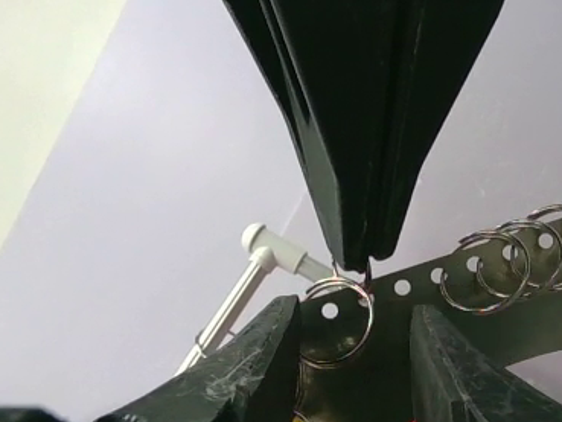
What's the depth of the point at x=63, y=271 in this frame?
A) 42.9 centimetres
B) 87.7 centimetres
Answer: B
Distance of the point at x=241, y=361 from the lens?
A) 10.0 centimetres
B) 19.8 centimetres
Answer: A
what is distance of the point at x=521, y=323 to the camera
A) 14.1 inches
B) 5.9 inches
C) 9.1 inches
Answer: B
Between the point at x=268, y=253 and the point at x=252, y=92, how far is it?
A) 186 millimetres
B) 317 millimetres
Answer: B
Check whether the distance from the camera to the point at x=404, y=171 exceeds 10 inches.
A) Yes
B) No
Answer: B
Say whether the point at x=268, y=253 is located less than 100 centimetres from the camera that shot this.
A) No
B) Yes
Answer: B
